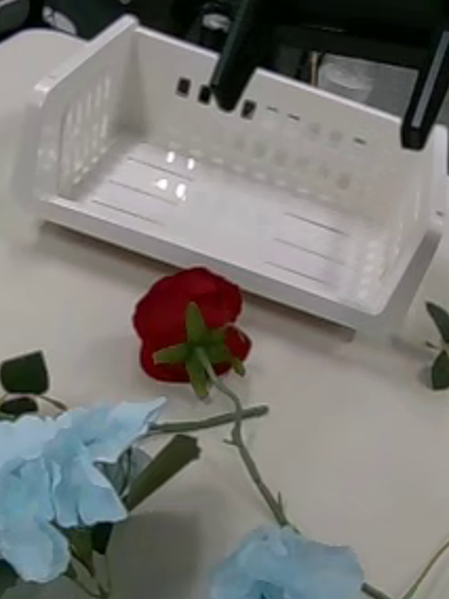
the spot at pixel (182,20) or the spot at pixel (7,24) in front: spot at pixel (182,20)
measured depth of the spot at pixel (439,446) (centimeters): 66.4
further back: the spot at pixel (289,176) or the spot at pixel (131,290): spot at pixel (289,176)
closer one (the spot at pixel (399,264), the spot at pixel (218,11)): spot at pixel (399,264)
